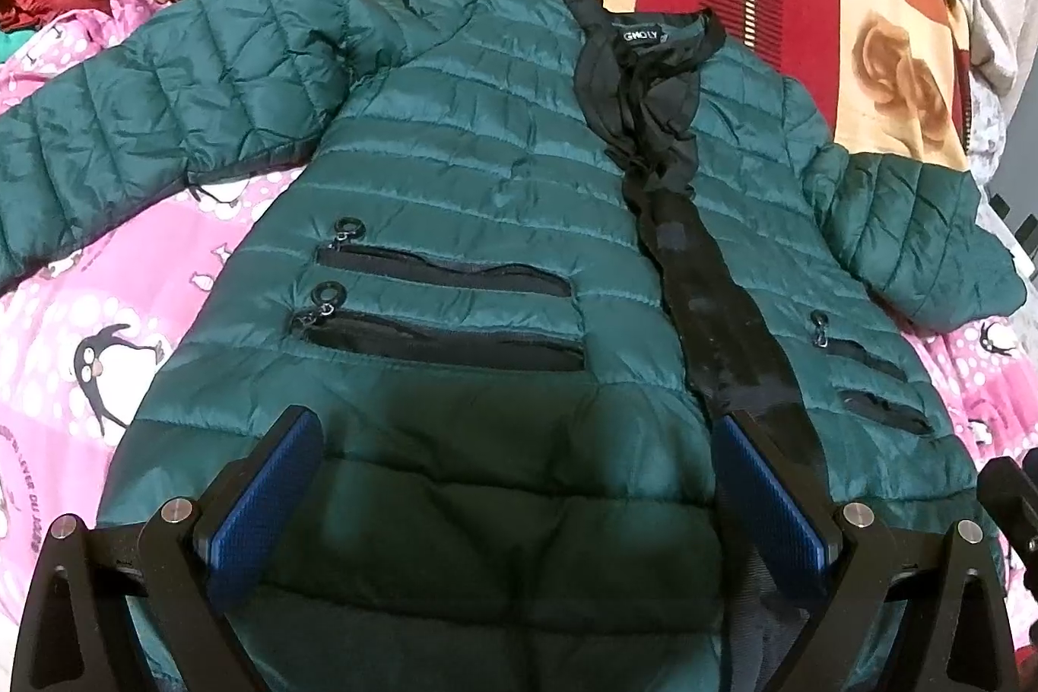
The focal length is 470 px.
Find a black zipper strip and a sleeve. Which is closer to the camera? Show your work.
Black zipper strip: pixel (363, 258), depth ≈ 19.5 cm
Sleeve: pixel (896, 220), depth ≈ 32.8 cm
Depths: 19.5 < 32.8
Answer: black zipper strip
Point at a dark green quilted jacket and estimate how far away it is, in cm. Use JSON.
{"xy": [562, 234], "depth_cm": 23.7}
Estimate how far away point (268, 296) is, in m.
0.170
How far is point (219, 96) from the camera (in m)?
0.235
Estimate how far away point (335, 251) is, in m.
0.195
